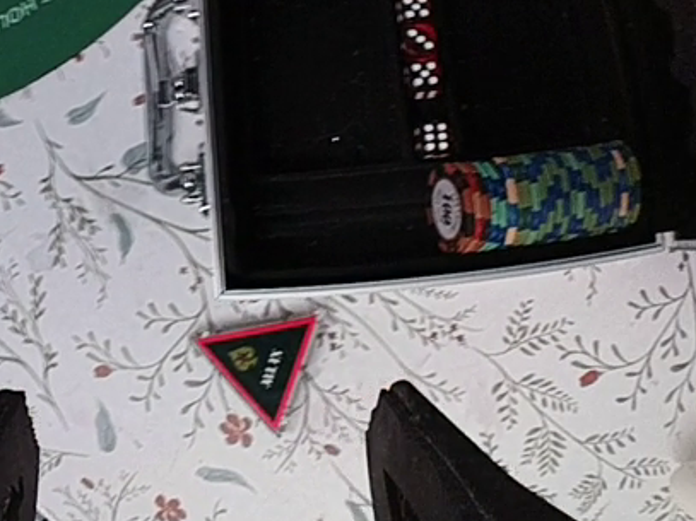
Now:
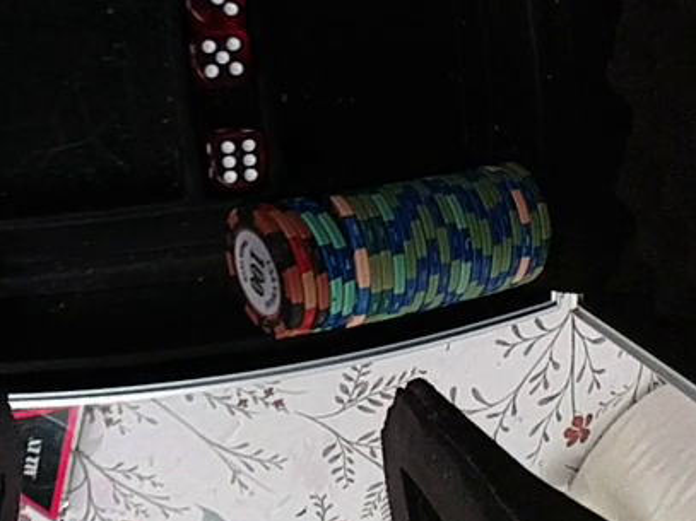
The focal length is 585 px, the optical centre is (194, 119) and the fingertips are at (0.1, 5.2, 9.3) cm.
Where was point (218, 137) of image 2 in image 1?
[422, 122]
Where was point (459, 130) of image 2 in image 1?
[581, 128]
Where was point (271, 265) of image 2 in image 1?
[455, 195]
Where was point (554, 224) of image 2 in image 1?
[643, 170]
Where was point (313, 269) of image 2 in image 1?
[480, 190]
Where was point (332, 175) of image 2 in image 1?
[495, 151]
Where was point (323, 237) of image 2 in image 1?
[486, 173]
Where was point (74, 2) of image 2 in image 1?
[333, 48]
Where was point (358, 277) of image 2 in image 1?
[508, 197]
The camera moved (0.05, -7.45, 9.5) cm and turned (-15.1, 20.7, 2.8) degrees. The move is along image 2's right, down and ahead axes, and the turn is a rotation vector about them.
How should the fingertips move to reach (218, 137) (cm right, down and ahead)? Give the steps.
Match in image 1: (422, 122)
Lens distortion: small
Corrected for the turn = (422, 122) rotated by (15.1, -20.7, -2.8) degrees = (199, -38)
Disparity in y = -38 − 137 = -175 px
Pixels from centre = -38 − 119 = -157 px
Depth = (focal length × move down − pixels from centre × move ahead) / disparity = (585 × (-7.45) − (-157) × 9.5) / (-175) = (-4358.25 − (-1491.5)) / (-175) = -2866.75 / (-175) = 16.4 cm
Right of the camera = (x − centre x) × depth / focal length = (218 − 194) × 16.4 / 585 = 0.7 cm
Down from the camera = (y − centre y) × depth / focal length = (137 − 119) × 16.4 / 585 = 0.5 cm
Offset = (right, down, depth) − fingertips = (0.7, 0.5, 16.4) − (0.1, 5.2, 9.3) = (0.6, -4.7, 7.1) cm
If I closed now, would that point be between the fingertips? no
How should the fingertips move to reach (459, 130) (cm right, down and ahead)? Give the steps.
Match in image 1: (581, 128)
Lens distortion: noticeable, but triangulation still works here
Corrected for the turn = (581, 128) rotated by (15.1, -20.7, -2.8) degrees = (330, -33)
Disparity in y = -33 − 130 = -163 px
Pixels from centre = -33 − 119 = -152 px
Depth = (focal length × move down − pixels from centre × move ahead) / disparity = (585 × (-7.45) − (-152) × 9.5) / (-163) = (-4358.25 − (-1444)) / (-163) = -2914.25 / (-163) = 17.9 cm
Right of the camera ≈ 8.7 cm
Down from the camera ≈ 0.4 cm
Offset = (right, down, depth) − fingertips = (8.7, 0.4, 17.9) − (0.1, 5.2, 9.3) = (8.6, -4.8, 8.6) cm
If I closed now, would that point be between the fingertips? no
